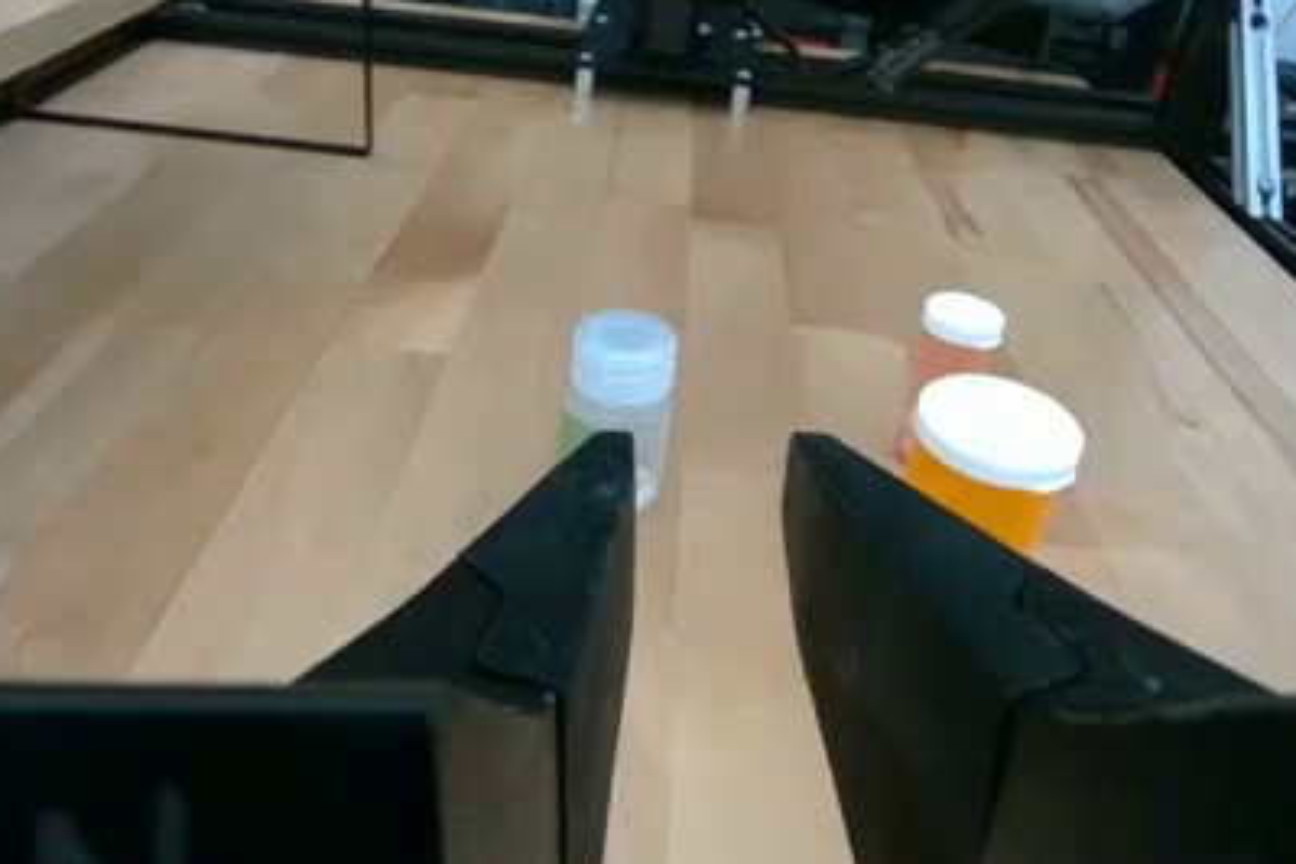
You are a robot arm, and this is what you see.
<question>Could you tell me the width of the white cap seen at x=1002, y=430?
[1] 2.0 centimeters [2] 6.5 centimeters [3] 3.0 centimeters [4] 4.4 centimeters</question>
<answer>4</answer>
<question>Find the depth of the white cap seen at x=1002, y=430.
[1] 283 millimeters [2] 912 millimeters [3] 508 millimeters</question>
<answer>1</answer>
